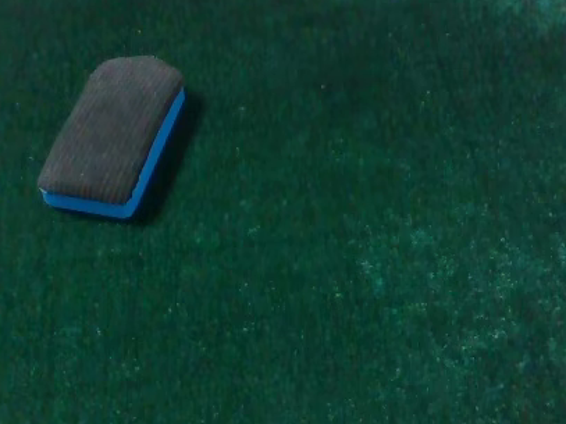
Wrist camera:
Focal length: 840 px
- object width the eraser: 58 millimetres
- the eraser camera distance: 484 millimetres
